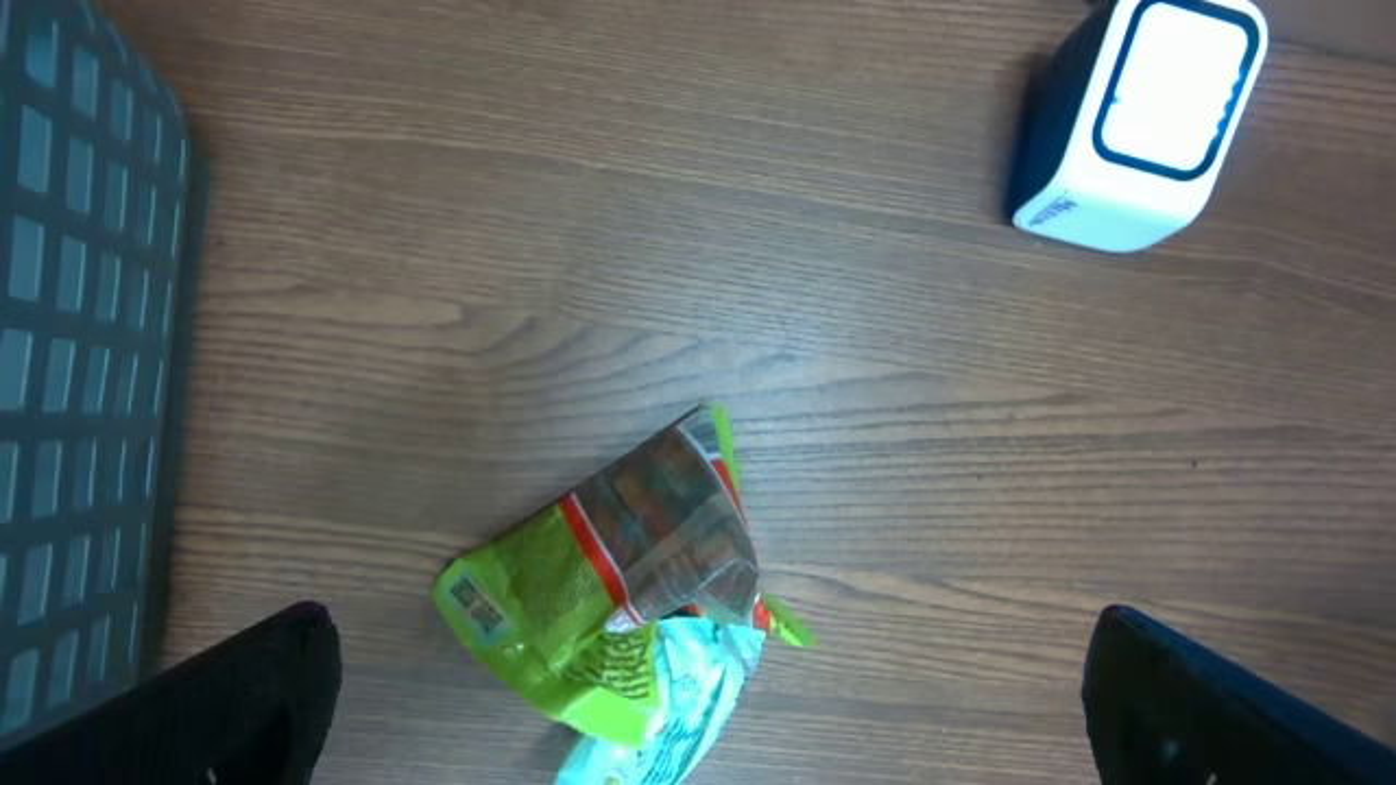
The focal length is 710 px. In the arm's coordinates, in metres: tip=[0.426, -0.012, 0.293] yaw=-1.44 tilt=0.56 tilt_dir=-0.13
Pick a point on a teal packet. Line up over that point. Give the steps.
Teal packet: pixel (705, 650)
Where the gripper would land: (613, 505)
Error right in the image ≈ 0.044 m
Error up in the image ≈ -0.068 m
Image right, in the arm's axes = (cos(yaw), sin(yaw)) = (cos(-1.44), sin(-1.44)) = (0.130, -0.991)
Image up, in the arm's axes = (-sin(yaw), cos(yaw)) = (0.991, 0.130)
Move = error right × image right + error up × image up = 0.044 × (0.130, -0.991) + (-0.068) × (0.991, 0.130) = (-0.062, -0.052) m
New position = tip + move = (0.426, -0.012) + (-0.062, -0.052) = (0.364, -0.064) m
Length of the move = √((-0.062)² + (-0.052)²) = 0.081 m
Lined up before the move (within 0.02 m)? 0.081 ≥ 0.02, so no
